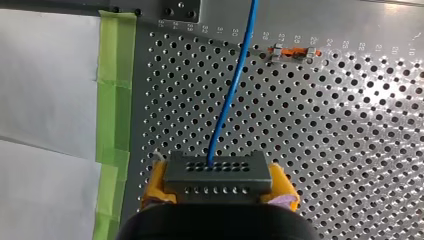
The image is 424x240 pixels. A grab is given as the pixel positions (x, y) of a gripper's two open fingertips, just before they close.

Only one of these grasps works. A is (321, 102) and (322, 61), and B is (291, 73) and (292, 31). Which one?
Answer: B

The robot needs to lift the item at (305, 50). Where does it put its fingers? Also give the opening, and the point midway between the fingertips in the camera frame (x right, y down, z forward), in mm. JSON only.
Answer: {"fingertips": [[285, 70], [289, 32]], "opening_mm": 32, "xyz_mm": [65, -66, 262]}

